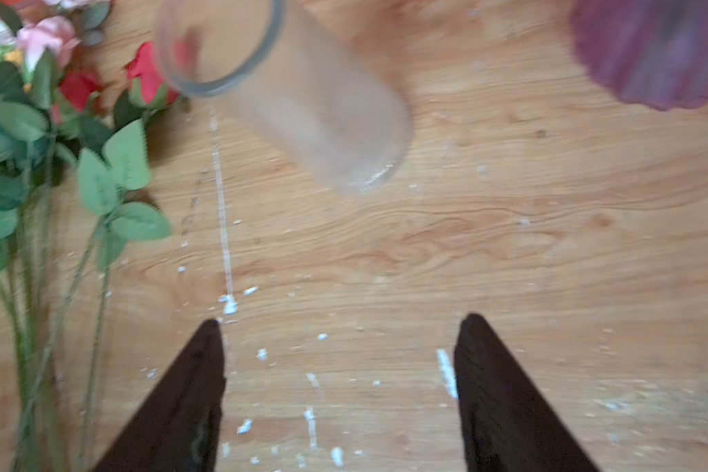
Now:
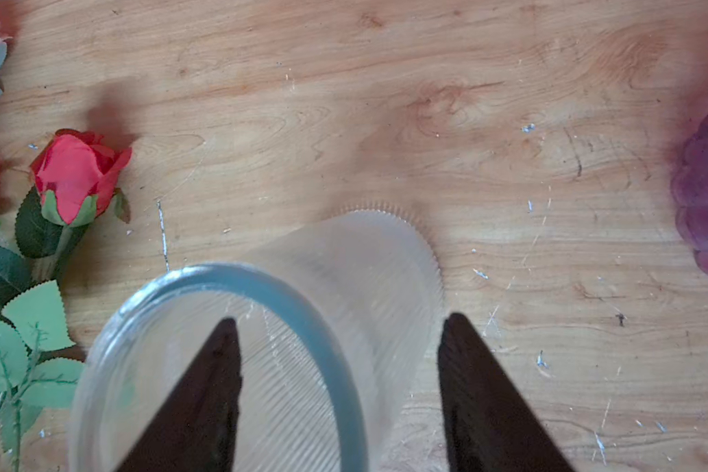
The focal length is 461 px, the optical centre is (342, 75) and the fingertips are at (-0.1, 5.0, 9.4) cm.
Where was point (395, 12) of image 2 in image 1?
out of view
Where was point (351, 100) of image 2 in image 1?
[349, 9]
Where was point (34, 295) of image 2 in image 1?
[124, 134]
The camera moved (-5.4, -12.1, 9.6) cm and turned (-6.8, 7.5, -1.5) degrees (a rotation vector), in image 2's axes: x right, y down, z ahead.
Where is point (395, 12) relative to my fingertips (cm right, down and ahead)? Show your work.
In image 1: out of view, so can't triangulate
Depth by eye ≈ 32.1 cm
Right of the camera ≈ 3.6 cm
Down from the camera ≈ -4.1 cm
From the fingertips = (right, down, depth) - fingertips = (3.6, -4.1, 32.1) - (-0.1, 5.0, 9.4) = (3.7, -9.1, 22.7) cm
Between the fingers? no
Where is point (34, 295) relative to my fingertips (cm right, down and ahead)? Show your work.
In image 1: (124, 134)
Lens distortion: small
Without the rotation = (124, 134) rotated by (6.8, -7.5, 1.5) degrees = (46, 74)
Disparity in y = 74 - 295 = -221 px
Pixels from centre = 74 - 75 = -1 px
Depth = (focal length × move down - pixels from centre × move ahead) / disparity = (461 × (-12.1) - (-1) × 9.6) / (-221) = (-5578.1 - (-9.6)) / (-221) = -5568.5 / (-221) = 25.2 cm
Right of the camera ≈ -16.9 cm
Down from the camera ≈ 11.3 cm
From the fingertips = (right, down, depth) - fingertips = (-16.9, 11.3, 25.2) - (-0.1, 5.0, 9.4) = (-16.8, 6.3, 15.8) cm
Between the fingers? no
